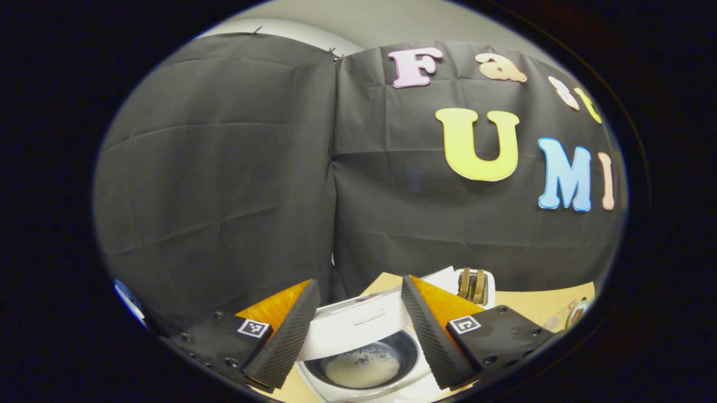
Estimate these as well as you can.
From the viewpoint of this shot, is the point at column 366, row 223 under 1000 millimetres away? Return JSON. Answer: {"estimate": true}
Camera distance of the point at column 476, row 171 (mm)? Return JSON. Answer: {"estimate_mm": 538}
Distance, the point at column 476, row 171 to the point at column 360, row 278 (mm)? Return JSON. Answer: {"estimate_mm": 808}
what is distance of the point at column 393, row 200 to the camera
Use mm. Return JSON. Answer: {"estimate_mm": 747}
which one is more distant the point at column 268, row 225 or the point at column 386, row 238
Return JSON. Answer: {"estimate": "point at column 386, row 238"}
